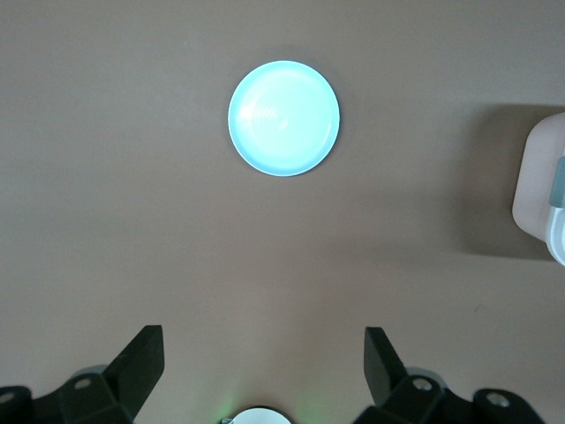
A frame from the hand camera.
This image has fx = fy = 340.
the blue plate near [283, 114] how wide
18.6 centimetres
